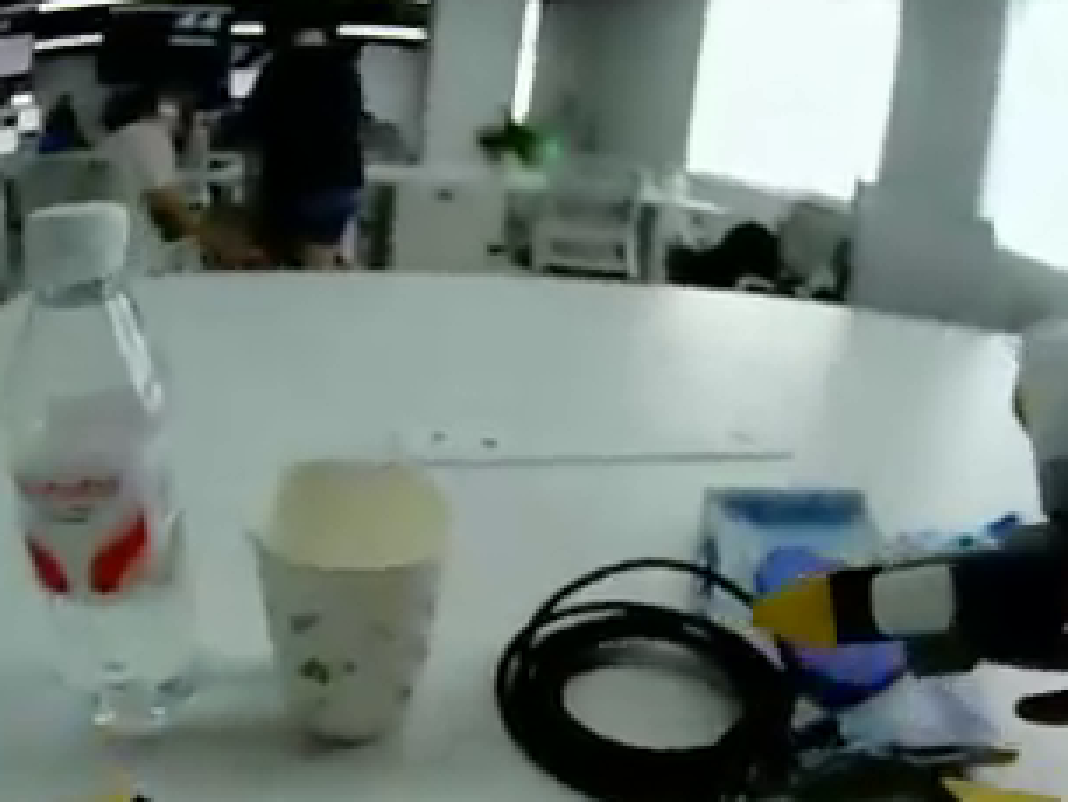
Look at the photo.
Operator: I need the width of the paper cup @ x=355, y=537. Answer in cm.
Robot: 5.3cm
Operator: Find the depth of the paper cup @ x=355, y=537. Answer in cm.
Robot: 25.8cm
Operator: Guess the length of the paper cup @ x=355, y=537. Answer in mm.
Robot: 97mm
